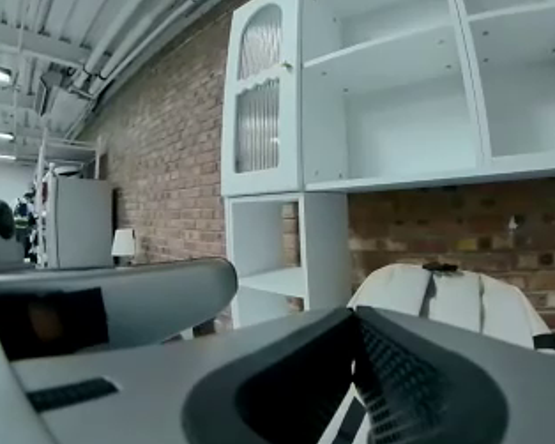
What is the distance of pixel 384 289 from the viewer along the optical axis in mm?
445

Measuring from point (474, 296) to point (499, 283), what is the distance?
0.209 ft

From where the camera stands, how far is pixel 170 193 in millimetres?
1759

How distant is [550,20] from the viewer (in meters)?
0.250

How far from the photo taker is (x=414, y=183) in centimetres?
47.5

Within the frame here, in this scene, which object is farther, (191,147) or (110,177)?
(110,177)

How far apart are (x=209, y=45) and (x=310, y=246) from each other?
4.945ft

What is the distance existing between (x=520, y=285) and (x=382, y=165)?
53.5 cm

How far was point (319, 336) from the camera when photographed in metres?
0.093

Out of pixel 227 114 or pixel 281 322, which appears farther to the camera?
pixel 227 114

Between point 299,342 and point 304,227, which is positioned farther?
point 304,227

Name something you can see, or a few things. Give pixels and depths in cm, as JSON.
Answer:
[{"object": "backpack", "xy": [455, 287], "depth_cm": 38.5}]

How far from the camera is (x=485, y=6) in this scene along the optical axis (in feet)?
1.500

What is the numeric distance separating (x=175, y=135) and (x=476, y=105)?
1736 millimetres

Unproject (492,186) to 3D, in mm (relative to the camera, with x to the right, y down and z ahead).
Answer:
(573, -81, 566)

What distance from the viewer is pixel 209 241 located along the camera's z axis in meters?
1.474

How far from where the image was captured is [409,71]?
1.902 feet

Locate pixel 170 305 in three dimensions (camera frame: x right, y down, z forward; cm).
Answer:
(-4.0, 3.1, 10.3)
